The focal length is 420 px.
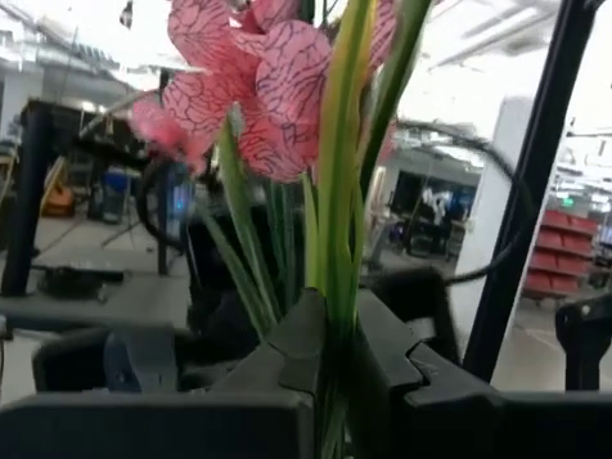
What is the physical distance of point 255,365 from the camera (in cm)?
6.6

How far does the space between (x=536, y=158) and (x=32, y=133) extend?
891 millimetres

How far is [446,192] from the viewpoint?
193.25 inches

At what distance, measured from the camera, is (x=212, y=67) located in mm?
107

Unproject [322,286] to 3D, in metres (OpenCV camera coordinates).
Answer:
(0.004, 0.014, 0.100)

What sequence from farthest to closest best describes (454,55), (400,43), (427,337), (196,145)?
(454,55) > (427,337) > (196,145) > (400,43)

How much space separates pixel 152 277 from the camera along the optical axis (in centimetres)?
118.1

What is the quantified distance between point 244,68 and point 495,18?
172.25 inches

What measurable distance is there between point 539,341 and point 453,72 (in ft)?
9.39

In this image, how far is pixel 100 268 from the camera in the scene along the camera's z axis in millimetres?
1063

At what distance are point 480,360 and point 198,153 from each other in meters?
0.60

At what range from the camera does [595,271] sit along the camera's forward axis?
4.44 metres

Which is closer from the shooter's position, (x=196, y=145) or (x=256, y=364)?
(x=256, y=364)

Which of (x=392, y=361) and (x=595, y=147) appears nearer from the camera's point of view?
(x=392, y=361)

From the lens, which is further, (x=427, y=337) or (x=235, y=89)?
(x=427, y=337)

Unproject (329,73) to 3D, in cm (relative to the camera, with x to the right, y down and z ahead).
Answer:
(0.5, -3.5, 9.4)

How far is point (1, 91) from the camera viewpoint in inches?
158.17

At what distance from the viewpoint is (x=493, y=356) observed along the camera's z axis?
59.8 centimetres

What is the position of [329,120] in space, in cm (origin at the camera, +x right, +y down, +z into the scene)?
(0.5, -2.4, 9.4)

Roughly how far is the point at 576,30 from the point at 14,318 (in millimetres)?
1067

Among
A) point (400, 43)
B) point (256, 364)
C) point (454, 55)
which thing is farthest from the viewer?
point (454, 55)

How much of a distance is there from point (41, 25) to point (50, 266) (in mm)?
4139

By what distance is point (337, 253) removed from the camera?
97 mm
